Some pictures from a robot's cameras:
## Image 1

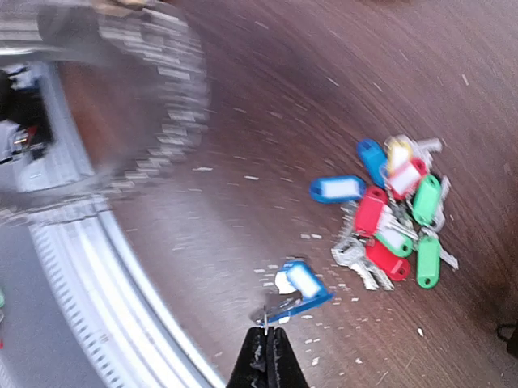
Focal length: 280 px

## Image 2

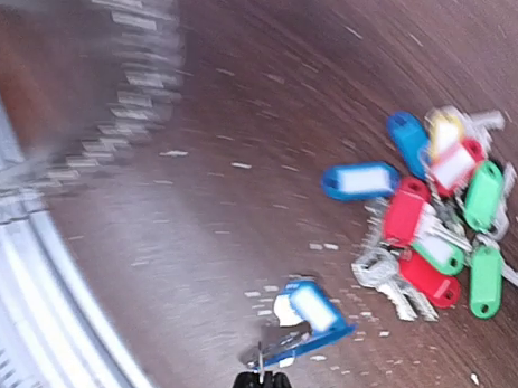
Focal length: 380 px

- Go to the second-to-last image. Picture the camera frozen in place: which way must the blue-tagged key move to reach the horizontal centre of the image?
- left
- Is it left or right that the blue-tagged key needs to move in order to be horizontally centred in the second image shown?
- left
